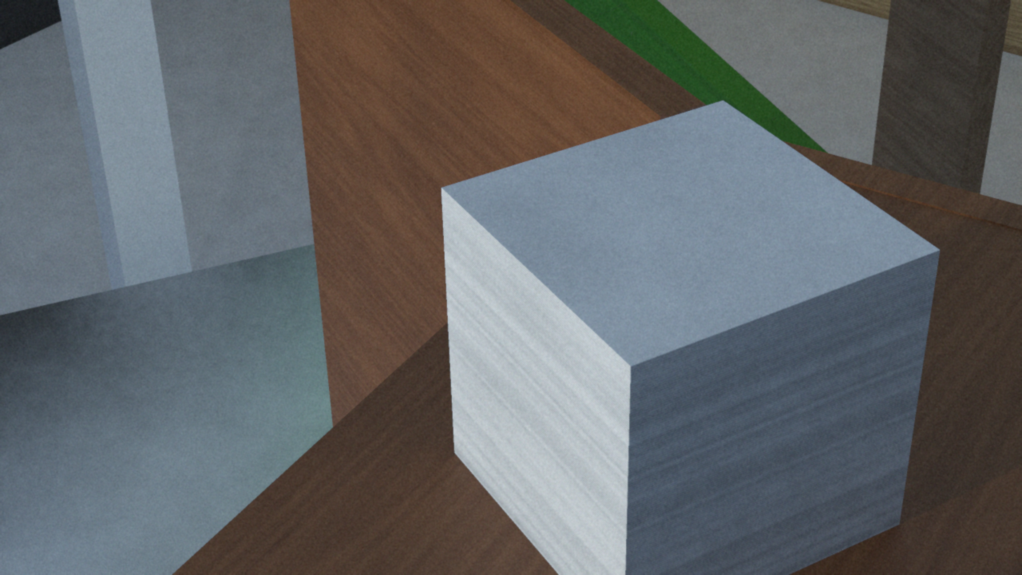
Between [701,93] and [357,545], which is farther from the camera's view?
[701,93]

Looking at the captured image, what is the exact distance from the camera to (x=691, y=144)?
270 mm

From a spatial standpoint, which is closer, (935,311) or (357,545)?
(357,545)

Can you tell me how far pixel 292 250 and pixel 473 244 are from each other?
38.33 inches

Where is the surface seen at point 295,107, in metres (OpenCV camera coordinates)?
(-0.388, -0.324, 3.055)

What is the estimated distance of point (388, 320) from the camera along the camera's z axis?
59.8 centimetres

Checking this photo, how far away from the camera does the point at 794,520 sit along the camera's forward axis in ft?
0.847

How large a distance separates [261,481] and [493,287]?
0.779 m

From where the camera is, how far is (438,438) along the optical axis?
29.4 centimetres

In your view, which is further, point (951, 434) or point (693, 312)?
point (951, 434)

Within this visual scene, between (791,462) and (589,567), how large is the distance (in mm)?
34

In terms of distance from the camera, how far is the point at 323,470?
287 millimetres

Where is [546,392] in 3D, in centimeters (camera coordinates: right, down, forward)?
(0.5, 1.5, 24.9)

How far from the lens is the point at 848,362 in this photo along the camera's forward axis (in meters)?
0.246

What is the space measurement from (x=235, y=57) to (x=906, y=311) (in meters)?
3.065

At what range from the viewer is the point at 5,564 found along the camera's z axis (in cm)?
95.8

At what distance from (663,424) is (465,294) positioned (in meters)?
0.047

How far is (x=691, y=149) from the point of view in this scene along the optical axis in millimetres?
268

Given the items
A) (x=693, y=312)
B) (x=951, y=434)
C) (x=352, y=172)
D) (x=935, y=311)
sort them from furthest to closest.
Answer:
(x=352, y=172)
(x=935, y=311)
(x=951, y=434)
(x=693, y=312)

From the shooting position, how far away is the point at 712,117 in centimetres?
27.7

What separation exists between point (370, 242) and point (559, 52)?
18.7 centimetres

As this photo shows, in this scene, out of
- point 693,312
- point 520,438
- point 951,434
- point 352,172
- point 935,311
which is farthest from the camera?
point 352,172

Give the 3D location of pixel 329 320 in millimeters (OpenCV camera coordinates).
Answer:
(-71, 13, 663)
